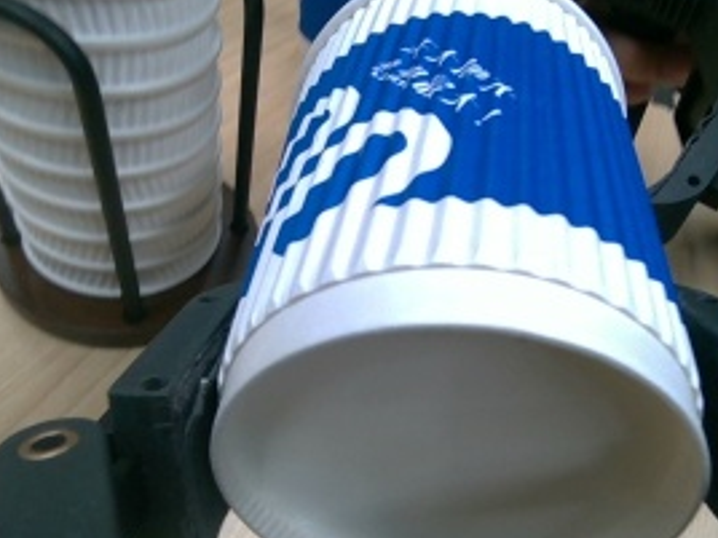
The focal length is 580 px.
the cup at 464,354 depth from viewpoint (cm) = 5.6
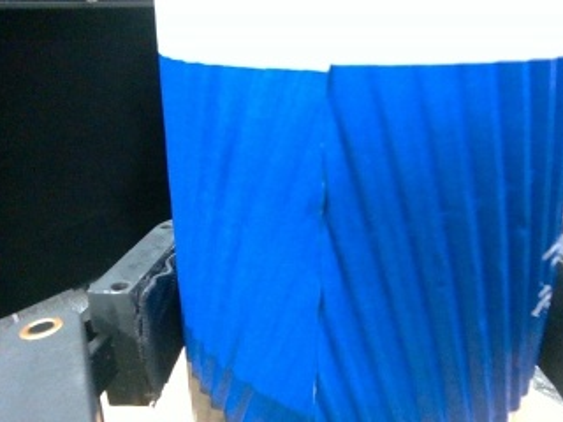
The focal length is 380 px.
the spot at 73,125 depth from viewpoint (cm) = 115.3
